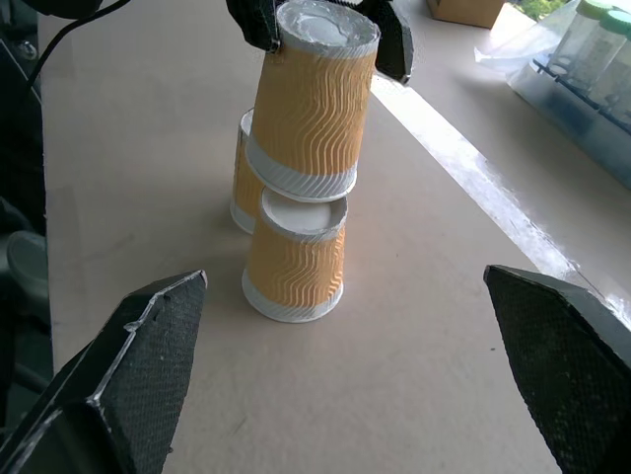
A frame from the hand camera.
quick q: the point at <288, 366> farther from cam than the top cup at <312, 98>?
Yes
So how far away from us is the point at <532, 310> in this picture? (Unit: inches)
3.2 in
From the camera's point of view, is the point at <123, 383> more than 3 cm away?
Yes
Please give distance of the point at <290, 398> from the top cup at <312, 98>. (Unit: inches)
6.8 in
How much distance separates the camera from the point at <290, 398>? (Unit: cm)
23.4 cm
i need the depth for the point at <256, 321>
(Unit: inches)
10.4 in
